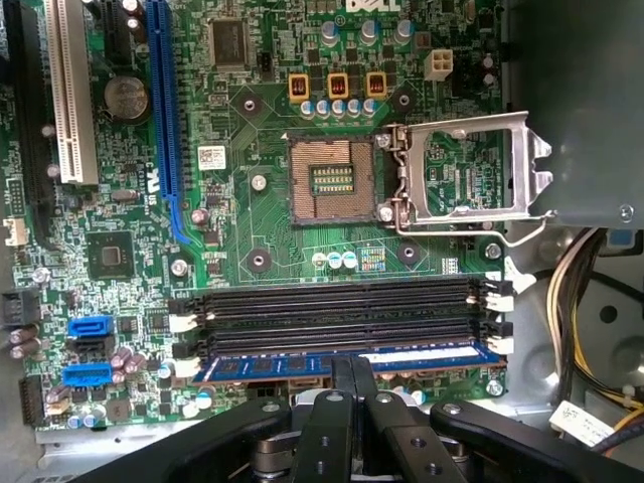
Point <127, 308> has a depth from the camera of 0.20 meters.
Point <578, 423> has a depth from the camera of 0.19 meters.
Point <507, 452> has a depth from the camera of 0.09 meters.
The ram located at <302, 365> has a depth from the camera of 0.18 meters.
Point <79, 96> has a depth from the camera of 0.18 meters.
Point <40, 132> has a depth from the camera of 0.18 meters.
